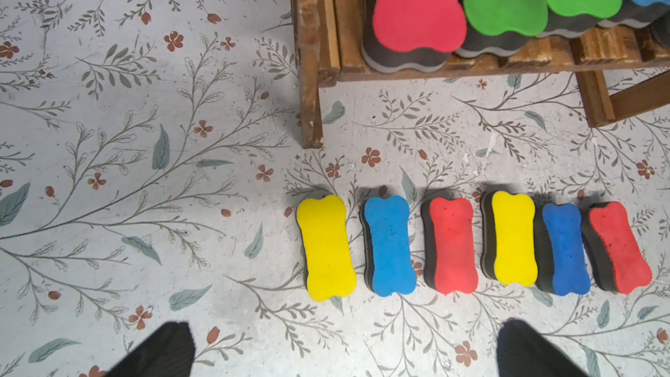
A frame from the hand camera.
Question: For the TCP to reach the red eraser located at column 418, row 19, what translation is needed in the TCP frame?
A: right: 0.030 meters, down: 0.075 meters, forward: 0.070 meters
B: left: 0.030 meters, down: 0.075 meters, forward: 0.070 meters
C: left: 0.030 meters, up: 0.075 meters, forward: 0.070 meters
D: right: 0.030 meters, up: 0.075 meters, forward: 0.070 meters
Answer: D: right: 0.030 meters, up: 0.075 meters, forward: 0.070 meters

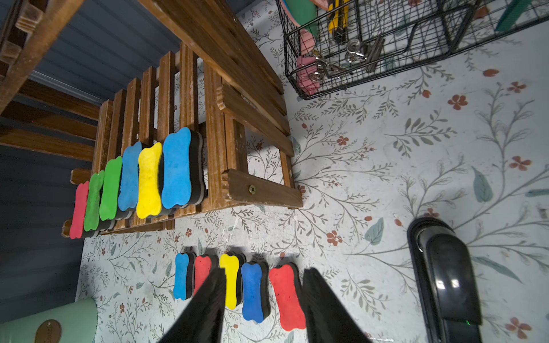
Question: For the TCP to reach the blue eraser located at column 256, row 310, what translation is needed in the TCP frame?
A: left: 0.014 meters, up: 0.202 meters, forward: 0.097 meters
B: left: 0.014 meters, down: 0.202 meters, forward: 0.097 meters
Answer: B: left: 0.014 meters, down: 0.202 meters, forward: 0.097 meters

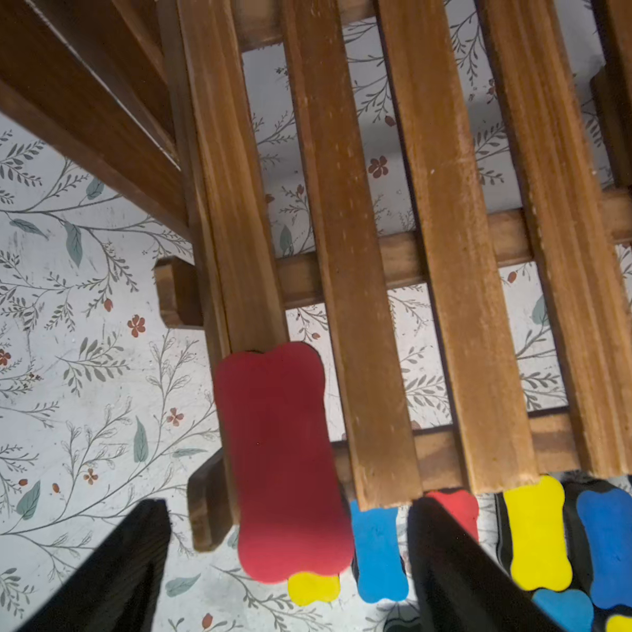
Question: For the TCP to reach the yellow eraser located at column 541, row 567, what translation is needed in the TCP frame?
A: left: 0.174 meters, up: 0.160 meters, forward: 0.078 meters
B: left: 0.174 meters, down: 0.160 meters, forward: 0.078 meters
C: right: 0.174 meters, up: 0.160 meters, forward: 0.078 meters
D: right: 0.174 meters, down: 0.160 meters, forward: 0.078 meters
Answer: D: right: 0.174 meters, down: 0.160 meters, forward: 0.078 meters

